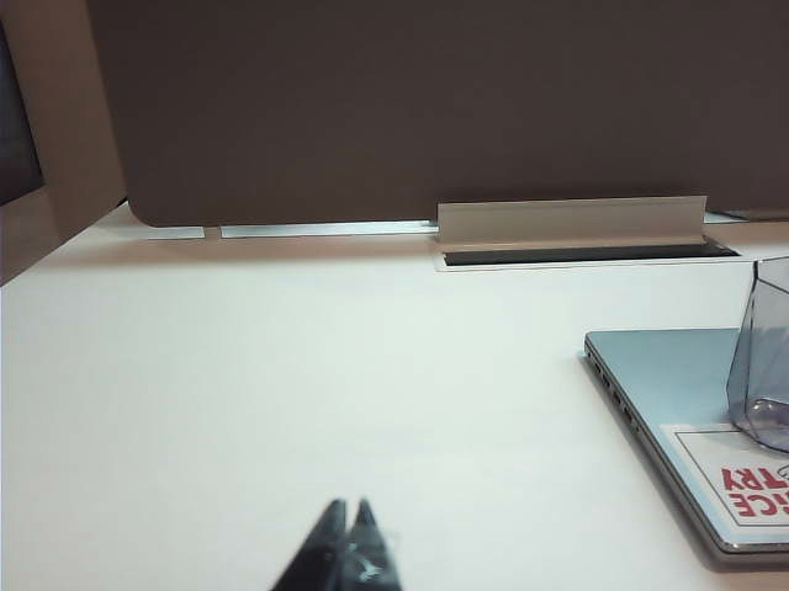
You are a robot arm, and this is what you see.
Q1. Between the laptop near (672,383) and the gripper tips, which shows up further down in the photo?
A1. the gripper tips

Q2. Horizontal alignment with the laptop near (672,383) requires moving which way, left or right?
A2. right

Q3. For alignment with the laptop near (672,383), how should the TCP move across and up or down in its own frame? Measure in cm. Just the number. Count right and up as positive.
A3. (20.3, -17.6)

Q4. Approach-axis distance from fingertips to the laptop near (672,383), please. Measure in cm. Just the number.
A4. 26.7

